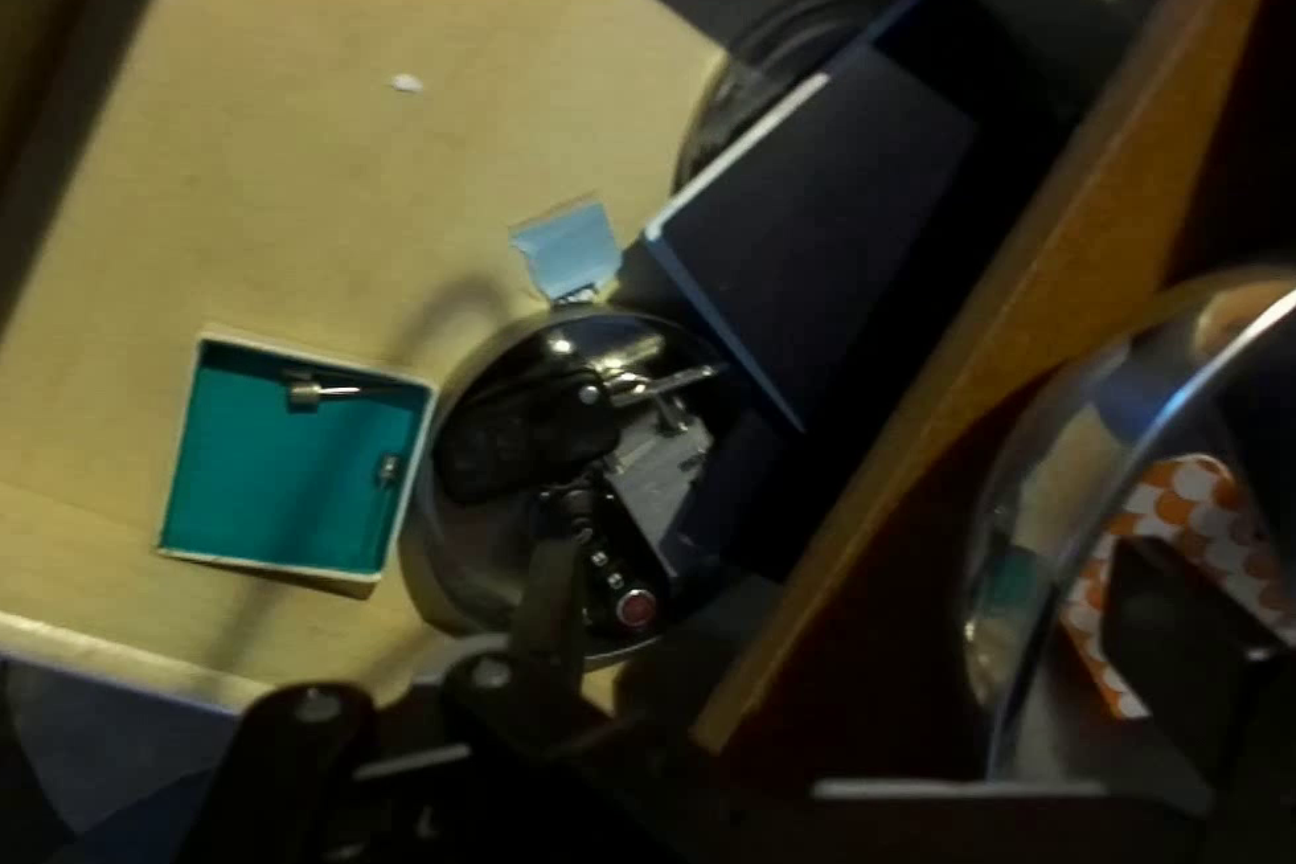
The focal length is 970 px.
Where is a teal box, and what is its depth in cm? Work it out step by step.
Pixel: (284, 469)
Endpoints: (274, 571), (317, 363)
Span in the image = √((317 - 274)² + (571 - 363)²) = 212 px
Physical span ≈ 7.1 cm
Distance = focal length × physical span / span in the image = 970 × 7.1 / 212 = 32.5 cm
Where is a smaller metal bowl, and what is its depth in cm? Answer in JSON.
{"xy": [446, 572], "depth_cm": 34.7}
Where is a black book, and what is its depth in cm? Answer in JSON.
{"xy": [816, 237], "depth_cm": 31.9}
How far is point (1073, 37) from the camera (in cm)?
30.7
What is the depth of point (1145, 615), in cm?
14.6
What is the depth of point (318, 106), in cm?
28.5
